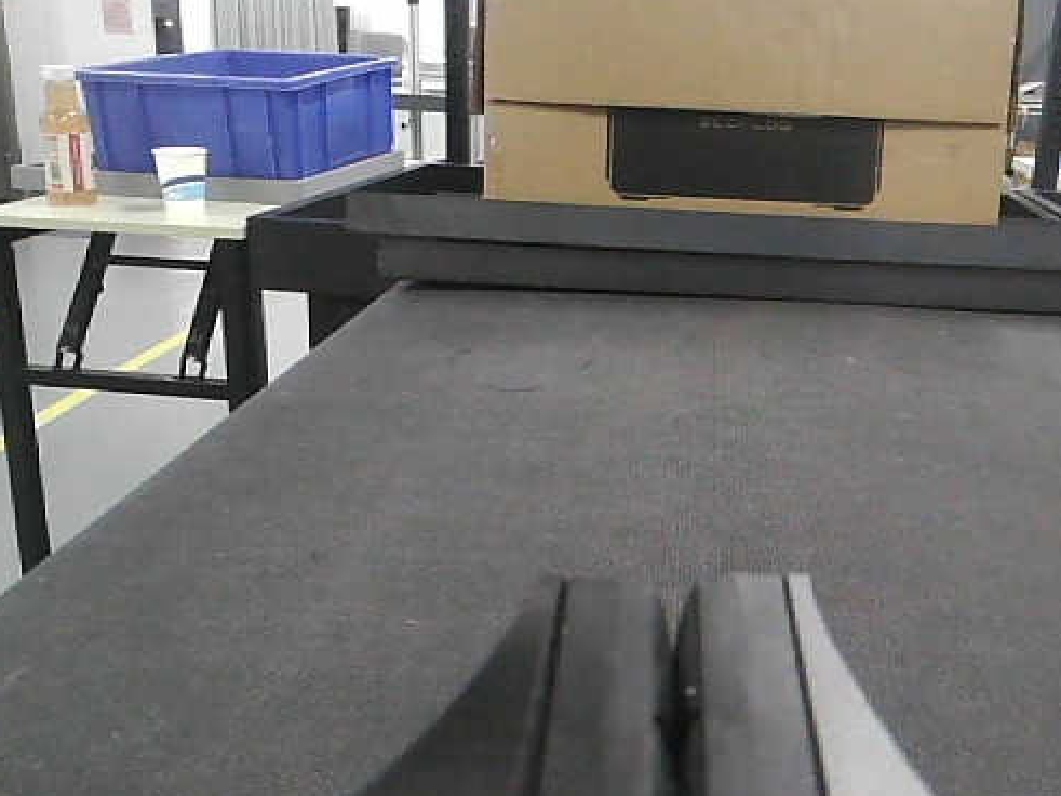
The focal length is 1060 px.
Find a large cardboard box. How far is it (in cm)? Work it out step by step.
Location: (744, 83)
Opposite edges: (482, 76), (1011, 99)
Size in pixels = √((1011 - 482)² + (99 - 76)²) = 529 px
Physical size ≈ 46.4 cm
Depth = focal length × physical size / size in pixels = 1060 × 46.4 / 529 = 93.0 cm
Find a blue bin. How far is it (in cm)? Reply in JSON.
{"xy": [243, 109], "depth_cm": 143.9}
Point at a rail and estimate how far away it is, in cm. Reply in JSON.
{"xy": [852, 232], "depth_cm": 91.2}
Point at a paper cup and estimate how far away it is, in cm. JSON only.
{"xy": [180, 176], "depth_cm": 138.6}
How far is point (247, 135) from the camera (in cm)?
144.7
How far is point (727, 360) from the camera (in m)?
0.781
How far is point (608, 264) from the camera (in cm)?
93.5
